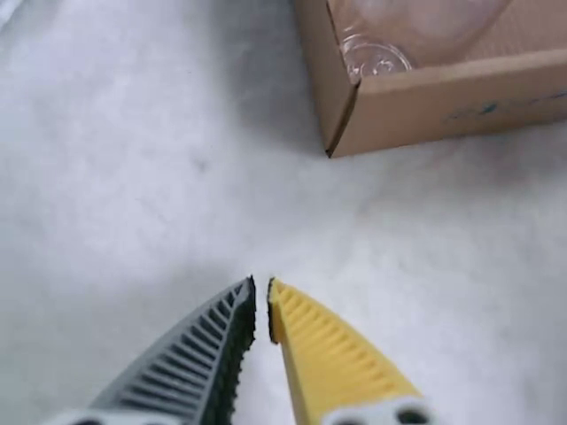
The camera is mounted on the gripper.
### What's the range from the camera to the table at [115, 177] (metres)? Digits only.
0.150

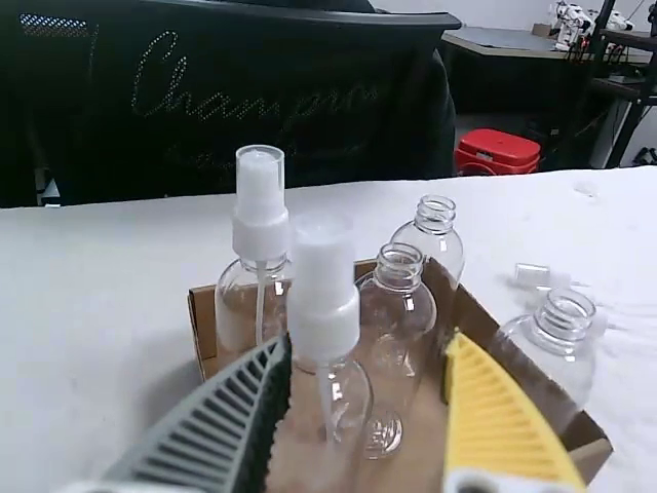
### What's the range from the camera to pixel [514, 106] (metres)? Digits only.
2.403

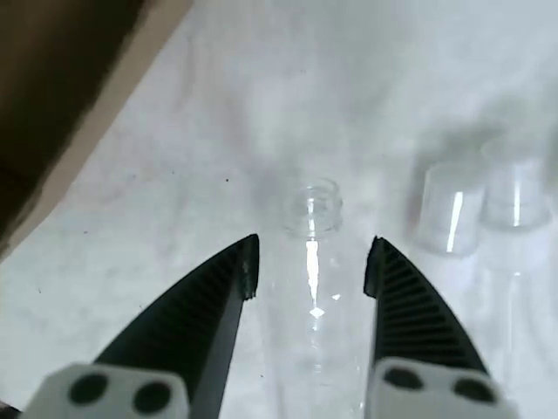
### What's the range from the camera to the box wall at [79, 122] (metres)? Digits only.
0.136

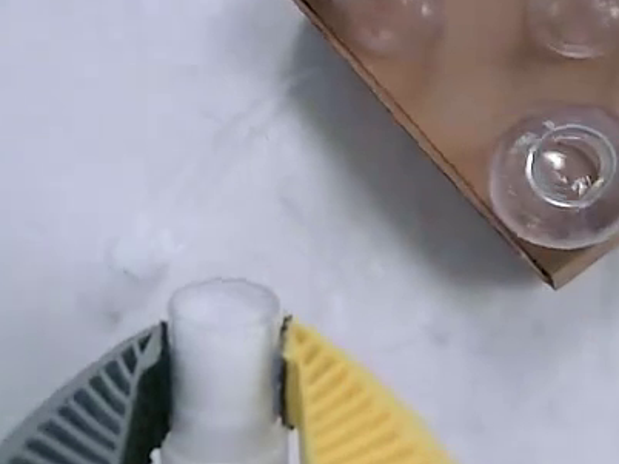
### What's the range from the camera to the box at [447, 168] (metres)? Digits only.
0.277

